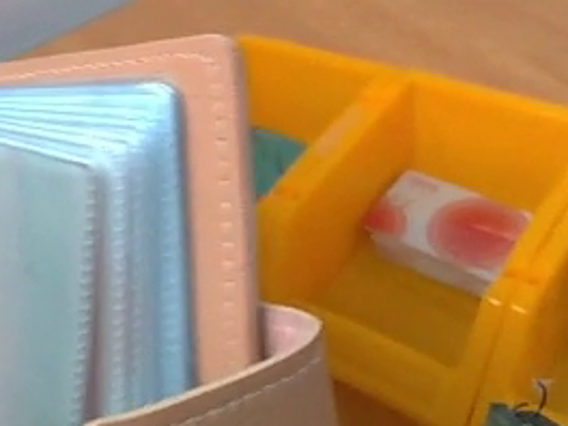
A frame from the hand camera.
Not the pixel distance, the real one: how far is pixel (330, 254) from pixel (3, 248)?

36.0 cm

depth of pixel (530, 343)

38.5 cm

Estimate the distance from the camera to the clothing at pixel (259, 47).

I'd need a view that shows the clothing, and this one doesn't.

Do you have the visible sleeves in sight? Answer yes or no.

Yes

